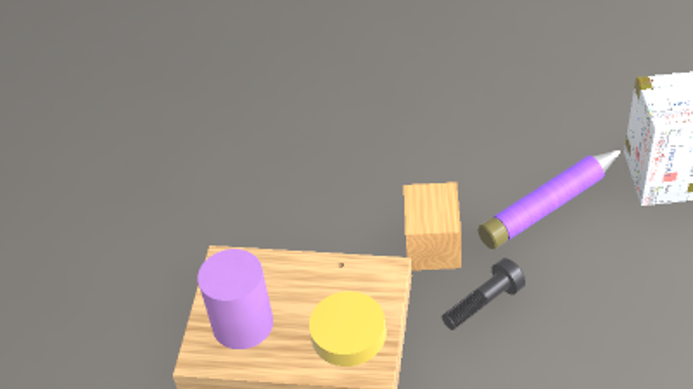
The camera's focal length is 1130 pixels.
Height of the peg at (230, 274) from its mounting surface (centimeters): 5.0
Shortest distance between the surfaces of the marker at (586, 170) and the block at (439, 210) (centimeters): 1.3
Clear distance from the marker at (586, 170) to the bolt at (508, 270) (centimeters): 1.5
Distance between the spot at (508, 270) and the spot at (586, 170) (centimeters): 10.4
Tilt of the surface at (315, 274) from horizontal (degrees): 0
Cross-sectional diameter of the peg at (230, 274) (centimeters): 3.7
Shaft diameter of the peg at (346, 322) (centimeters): 4.5
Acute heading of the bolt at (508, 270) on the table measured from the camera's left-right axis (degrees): 39
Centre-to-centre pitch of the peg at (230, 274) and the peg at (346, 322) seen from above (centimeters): 6.5
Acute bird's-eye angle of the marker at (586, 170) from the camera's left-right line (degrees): 36
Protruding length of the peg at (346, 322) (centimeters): 1.3
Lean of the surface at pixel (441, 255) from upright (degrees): 0
